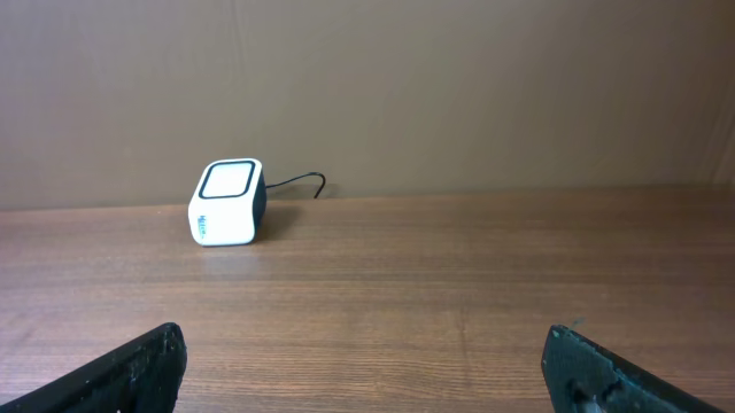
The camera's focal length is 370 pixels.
Input: Depth estimate for pixel 626,45, please.
Output: Roughly 0.525 m
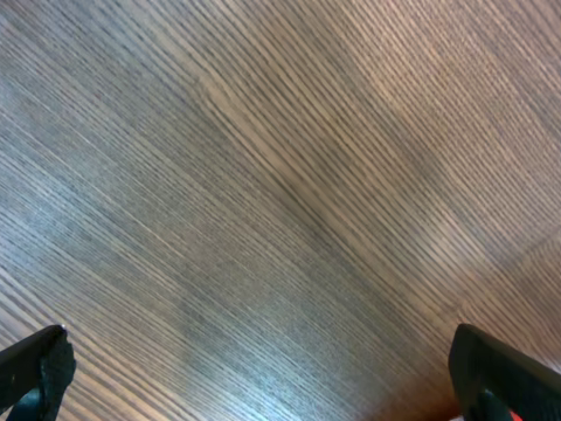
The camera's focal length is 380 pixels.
Input: Depth estimate for pixel 189,188, please.
Output: Roughly 0.166 m
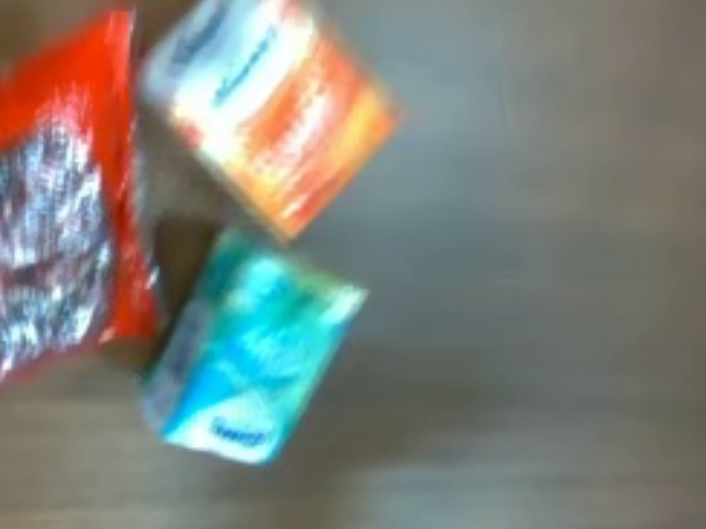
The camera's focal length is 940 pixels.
Input: Depth estimate for pixel 695,96, please.
Output: Roughly 0.392 m
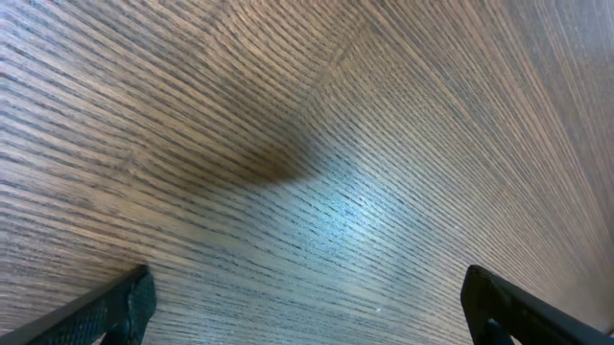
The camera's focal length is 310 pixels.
Input: Depth estimate for pixel 110,27, please.
Output: Roughly 0.074 m
